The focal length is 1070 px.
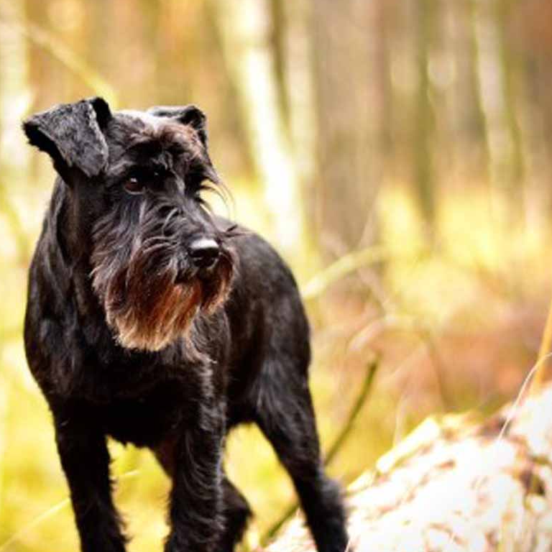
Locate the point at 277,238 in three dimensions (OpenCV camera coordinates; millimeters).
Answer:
(8, -315, 8916)

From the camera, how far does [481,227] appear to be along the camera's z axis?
1655 centimetres

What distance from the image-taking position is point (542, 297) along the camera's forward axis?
31.9ft

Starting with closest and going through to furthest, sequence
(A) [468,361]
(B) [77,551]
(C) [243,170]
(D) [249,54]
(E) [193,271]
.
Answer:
(E) [193,271] → (B) [77,551] → (A) [468,361] → (D) [249,54] → (C) [243,170]

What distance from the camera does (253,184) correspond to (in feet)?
45.3

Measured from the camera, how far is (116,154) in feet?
9.38

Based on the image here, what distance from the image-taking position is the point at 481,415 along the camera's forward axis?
592 centimetres

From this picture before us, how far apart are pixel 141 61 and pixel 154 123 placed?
54.4 ft

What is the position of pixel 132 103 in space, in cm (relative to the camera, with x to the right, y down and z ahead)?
(-247, -297, 1829)

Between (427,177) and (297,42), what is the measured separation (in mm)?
5316

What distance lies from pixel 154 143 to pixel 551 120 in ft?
75.1

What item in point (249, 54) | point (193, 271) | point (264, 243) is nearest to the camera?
point (193, 271)

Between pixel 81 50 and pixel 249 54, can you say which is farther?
pixel 81 50

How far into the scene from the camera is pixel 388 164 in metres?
20.7

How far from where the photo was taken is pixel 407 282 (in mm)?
4872

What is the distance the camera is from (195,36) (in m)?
27.7

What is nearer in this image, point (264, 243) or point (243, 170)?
point (264, 243)

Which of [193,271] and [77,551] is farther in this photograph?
[77,551]

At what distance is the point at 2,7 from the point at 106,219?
266 cm

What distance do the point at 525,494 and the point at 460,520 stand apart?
0.25 meters

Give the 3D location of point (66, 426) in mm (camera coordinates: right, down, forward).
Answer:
(-574, 412, 2893)

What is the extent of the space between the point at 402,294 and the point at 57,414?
2.48 meters

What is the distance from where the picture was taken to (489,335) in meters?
8.15
